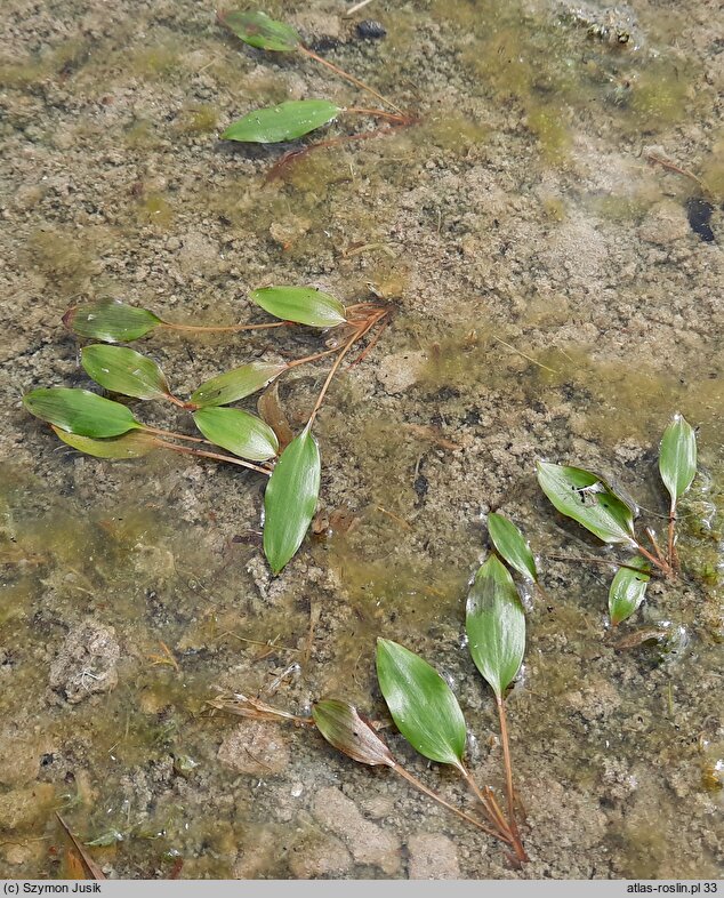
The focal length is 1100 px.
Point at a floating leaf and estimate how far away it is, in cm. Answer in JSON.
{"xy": [291, 499], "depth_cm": 49.9}
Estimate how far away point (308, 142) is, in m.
0.603
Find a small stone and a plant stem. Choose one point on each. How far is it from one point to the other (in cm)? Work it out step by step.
Small stone: at (356, 831), depth ≈ 45.1 cm
Plant stem: at (509, 782), depth ≈ 45.5 cm
Offset in the image plane ≈ 6.6 cm
Depth offset = 45.5 - 45.1 = 0.4 cm
Straight-line distance = √(offset in the image plane² + depth offset²) = √(6.6² + 0.4²) = 6.6 cm
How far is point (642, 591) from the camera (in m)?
0.484
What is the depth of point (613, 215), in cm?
57.9
